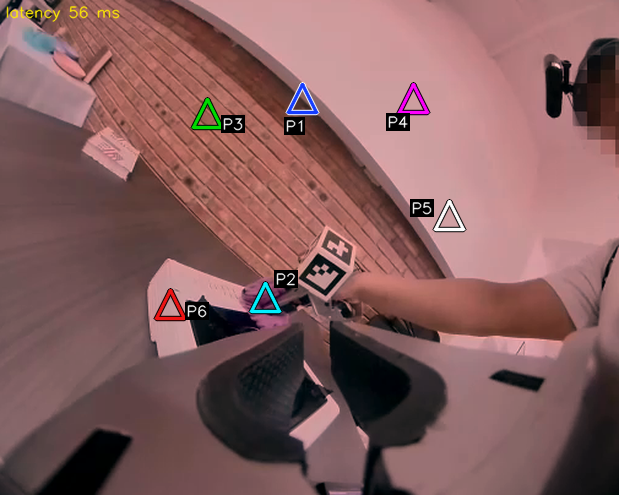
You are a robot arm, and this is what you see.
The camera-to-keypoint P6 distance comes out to 22.2 centimetres.
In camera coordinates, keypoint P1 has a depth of 63.8 centimetres.
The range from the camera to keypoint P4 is 62.2 centimetres.
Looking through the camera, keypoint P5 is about 76.1 centimetres away.
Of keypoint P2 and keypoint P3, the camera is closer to keypoint P2.
